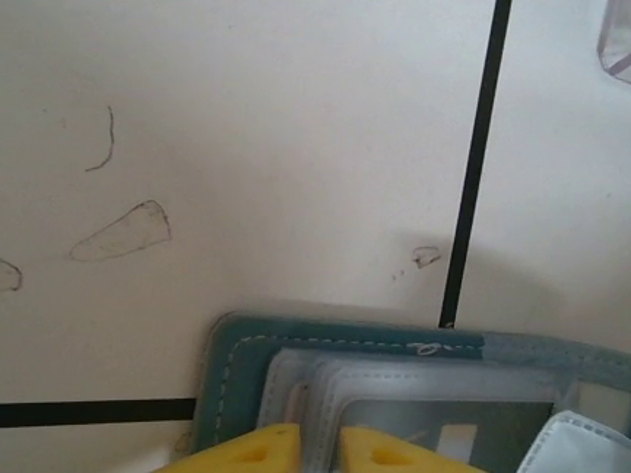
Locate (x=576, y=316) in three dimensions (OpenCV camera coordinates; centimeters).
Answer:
(6.1, 1.9, 13.5)

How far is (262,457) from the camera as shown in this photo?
79mm

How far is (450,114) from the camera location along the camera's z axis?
0.366ft

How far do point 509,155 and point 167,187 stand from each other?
0.070 meters

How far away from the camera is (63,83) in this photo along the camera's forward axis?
3.28 inches

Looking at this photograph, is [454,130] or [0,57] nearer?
[0,57]

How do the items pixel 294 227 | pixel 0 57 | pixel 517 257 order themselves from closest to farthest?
pixel 0 57 → pixel 294 227 → pixel 517 257

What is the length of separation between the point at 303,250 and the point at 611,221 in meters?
0.078

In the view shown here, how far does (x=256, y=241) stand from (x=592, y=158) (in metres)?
0.080

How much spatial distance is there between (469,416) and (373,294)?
0.117 ft

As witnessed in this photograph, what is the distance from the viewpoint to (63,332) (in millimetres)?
89

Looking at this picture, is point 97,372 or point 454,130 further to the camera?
point 454,130

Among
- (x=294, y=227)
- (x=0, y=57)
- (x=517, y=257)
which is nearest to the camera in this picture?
(x=0, y=57)

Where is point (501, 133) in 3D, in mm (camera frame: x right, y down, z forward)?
(38, -21, 117)

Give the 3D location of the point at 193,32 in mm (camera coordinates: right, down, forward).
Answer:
(-19, -32, 90)

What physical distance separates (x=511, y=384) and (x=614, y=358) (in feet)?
0.098

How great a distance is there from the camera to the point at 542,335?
131 millimetres

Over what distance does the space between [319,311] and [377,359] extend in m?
0.015

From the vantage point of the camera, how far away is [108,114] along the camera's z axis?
0.087 metres

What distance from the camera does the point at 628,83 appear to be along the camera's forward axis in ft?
0.426

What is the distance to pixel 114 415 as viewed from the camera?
9.4cm

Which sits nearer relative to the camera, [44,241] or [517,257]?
[44,241]

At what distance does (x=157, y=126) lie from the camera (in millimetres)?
90
